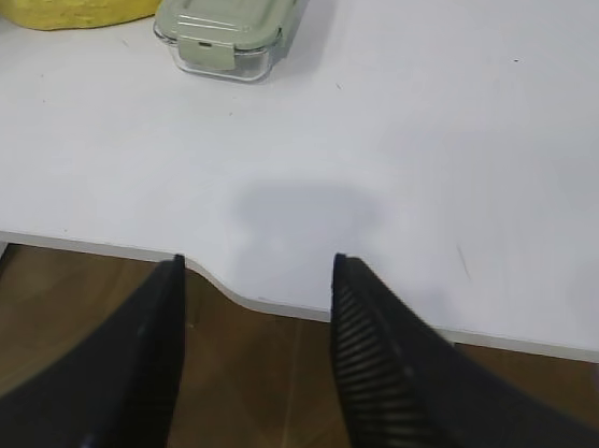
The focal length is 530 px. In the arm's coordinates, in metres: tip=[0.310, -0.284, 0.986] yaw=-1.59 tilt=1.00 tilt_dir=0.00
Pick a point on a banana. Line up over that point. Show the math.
Banana: at (91, 3)
Going straight down, the gripper lands at: (261, 429)
Gap right in the image ≈ -0.146 m
Gap up in the image ≈ 0.358 m
Image right, in the arm's axes = (cos(yaw), sin(yaw)) = (cos(-1.59), sin(-1.59)) = (-0.019, -1.000)
Image up, in the arm's axes = (-sin(yaw), cos(yaw)) = (1.000, -0.019)
Move = gap right * image right + gap up * image up = -0.146 * (-0.019, -1.000) + 0.358 * (1.000, -0.019) = (0.361, 0.139) m
Target = tip + move = (0.310, -0.284) + (0.361, 0.139) = (0.671, -0.145) m
Length of the move = sqrt(0.361^2 + 0.139^2) = 0.387 m
Lined up to begin with (within 0.02 m)? 0.387 >= 0.02, so no
